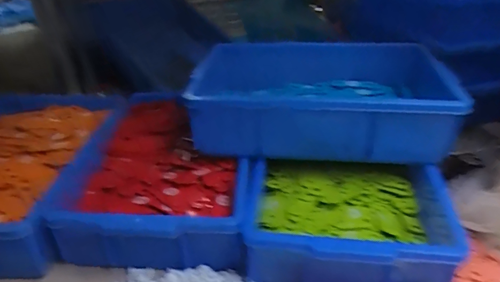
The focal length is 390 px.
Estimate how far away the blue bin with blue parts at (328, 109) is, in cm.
60.3
